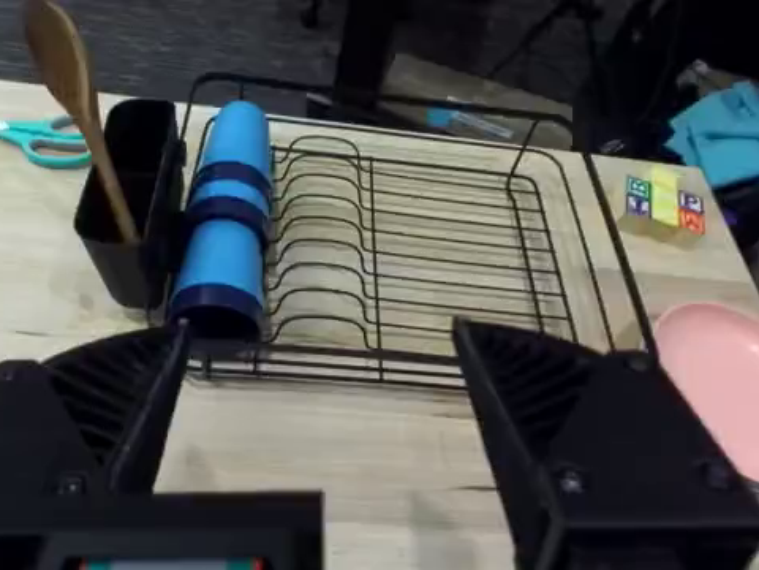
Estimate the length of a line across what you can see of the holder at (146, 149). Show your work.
Real span ≈ 17.5 cm
Opposite edges: (125, 305), (132, 100)
Apparent span = √((132 − 125)² + (305 − 100)²) = 205 px
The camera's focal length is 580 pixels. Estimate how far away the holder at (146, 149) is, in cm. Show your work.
Depth = focal length × real span / apparent span = 580 × 17.5 / 205 = 49.5 cm
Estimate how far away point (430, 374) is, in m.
0.529
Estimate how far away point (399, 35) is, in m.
2.445
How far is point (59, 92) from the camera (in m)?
0.435
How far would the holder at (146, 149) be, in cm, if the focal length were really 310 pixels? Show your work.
Depth = focal length × real span / apparent span = 310 × 17.5 / 205 = 26.5 cm
